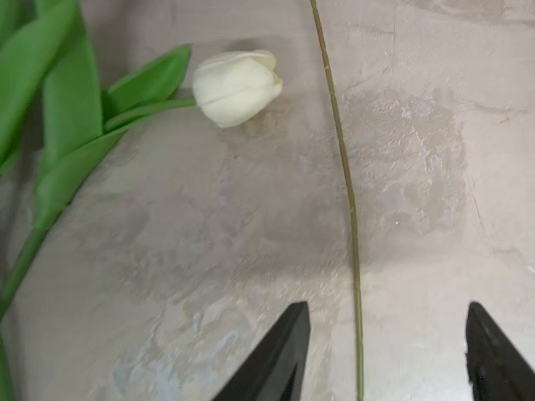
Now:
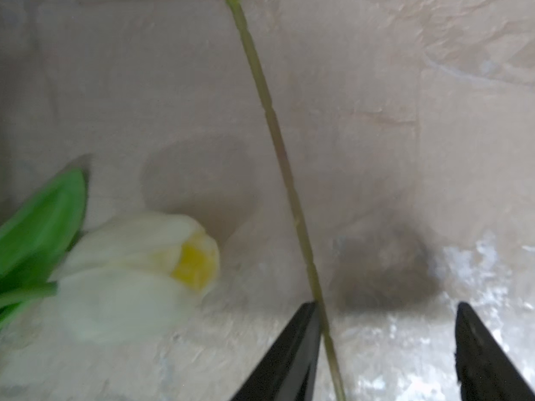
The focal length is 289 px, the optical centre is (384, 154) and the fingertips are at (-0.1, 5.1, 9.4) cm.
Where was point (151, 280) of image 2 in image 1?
[255, 66]
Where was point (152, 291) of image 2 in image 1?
[255, 70]
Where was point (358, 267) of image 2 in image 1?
[360, 110]
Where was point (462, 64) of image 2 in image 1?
[418, 4]
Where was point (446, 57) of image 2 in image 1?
[409, 0]
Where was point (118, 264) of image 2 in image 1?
[236, 58]
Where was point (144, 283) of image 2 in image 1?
[251, 65]
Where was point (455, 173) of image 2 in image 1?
[417, 59]
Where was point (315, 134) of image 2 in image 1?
[335, 36]
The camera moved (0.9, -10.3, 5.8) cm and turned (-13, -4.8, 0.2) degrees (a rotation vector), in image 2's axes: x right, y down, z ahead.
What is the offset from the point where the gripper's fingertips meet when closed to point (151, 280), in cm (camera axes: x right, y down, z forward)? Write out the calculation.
In image 1: (255, 66)
Lens distortion: small
With the camera's turn undone = (255, 66) rotated by (13, 4.8, -0.2) degrees = (271, -7)
Parallax in y = -7 - 280 = -287 px
Pixels from centre = -7 - 154 = -161 px
Depth = (focal length × move down - pixels from centre × move ahead) / parallax = (289 × (-10.3) - (-161) × 5.8) / (-287) = (-2976.7 - (-933.8)) / (-287) = -2042.9 / (-287) = 7.1 cm
Right of the camera ≈ -5.8 cm
Down from the camera ≈ 2.9 cm
Offset = (right, down, depth) - fingertips = (-5.8, 2.9, 7.1) - (-0.1, 5.1, 9.4) = (-5.7, -2.2, -2.3) cm
Between the fingers? no
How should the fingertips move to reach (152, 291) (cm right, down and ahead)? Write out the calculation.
In image 1: (255, 70)
Lens distortion: small
With the camera's turn undone = (255, 70) rotated by (13, 4.8, -0.2) degrees = (272, -3)
Parallax in y = -3 - 291 = -294 px
Pixels from centre = -3 - 154 = -157 px
Depth = (focal length × move down - pixels from centre × move ahead) / parallax = (289 × (-10.3) - (-157) × 5.8) / (-294) = (-2976.7 - (-910.6)) / (-294) = -2066.1 / (-294) = 7.0 cm
Right of the camera ≈ -5.7 cm
Down from the camera ≈ 3.1 cm
Offset = (right, down, depth) - fingertips = (-5.7, 3.1, 7.0) - (-0.1, 5.1, 9.4) = (-5.6, -2.0, -2.4) cm
Between the fingers? no
